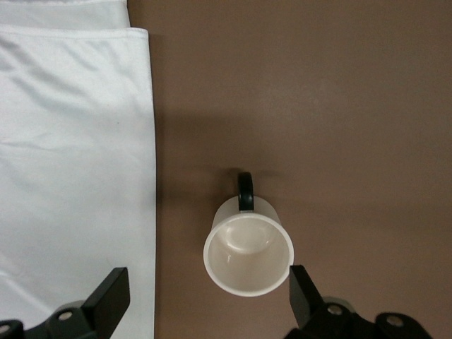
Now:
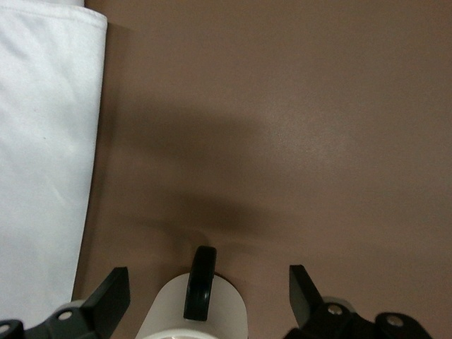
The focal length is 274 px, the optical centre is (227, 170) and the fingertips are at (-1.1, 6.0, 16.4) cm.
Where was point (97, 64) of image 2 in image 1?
[147, 64]
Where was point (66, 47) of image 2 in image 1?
[126, 56]
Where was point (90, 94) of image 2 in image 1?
[146, 85]
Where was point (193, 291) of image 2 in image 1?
[242, 194]
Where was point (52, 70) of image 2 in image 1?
[117, 75]
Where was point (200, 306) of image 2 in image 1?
[248, 202]
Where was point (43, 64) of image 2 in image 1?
[109, 72]
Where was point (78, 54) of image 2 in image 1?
[136, 59]
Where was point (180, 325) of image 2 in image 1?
[238, 213]
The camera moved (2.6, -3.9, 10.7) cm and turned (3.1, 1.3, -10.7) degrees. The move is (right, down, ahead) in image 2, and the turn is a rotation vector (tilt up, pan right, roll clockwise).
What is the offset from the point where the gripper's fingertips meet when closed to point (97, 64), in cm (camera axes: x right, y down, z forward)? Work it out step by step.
Same point in image 1: (147, 64)
Lens distortion: small
With the camera's turn undone = (147, 64) rotated by (-3.1, -1.3, 10.7) degrees = (161, 67)
Shift in x = 161 − 97 = 64 px
Pixels from centre = 161 − 227 = -66 px
Depth = (focal length × move right − pixels from centre × move ahead) / shift = (274 × 2.6 − (-66) × 10.7) / 64 = (712.4 − (-706.2)) / 64 = 1418.6 / 64 = 22.2 cm
Right of the camera ≈ -10.7 cm
Down from the camera ≈ -8.7 cm
From the fingertips = (right, down, depth) − fingertips = (-10.7, -8.7, 22.2) − (-1.1, 6.0, 16.4) = (-9.6, -14.7, 5.8) cm
Between the fingers? no
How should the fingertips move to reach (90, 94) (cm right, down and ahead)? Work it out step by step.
Same point in image 1: (146, 85)
Lens distortion: small
With the camera's turn undone = (146, 85) rotated by (-3.1, -1.3, 10.7) degrees = (156, 87)
Shift in x = 156 − 90 = 66 px
Pixels from centre = 156 − 227 = -71 px
Depth = (focal length × move right − pixels from centre × move ahead) / shift = (274 × 2.6 − (-71) × 10.7) / 66 = (712.4 − (-759.7)) / 66 = 1472.1 / 66 = 22.3 cm
Right of the camera ≈ -11.3 cm
Down from the camera ≈ -6.2 cm
From the fingertips = (right, down, depth) − fingertips = (-11.3, -6.2, 22.3) − (-1.1, 6.0, 16.4) = (-10.2, -12.2, 5.9) cm
Between the fingers? no
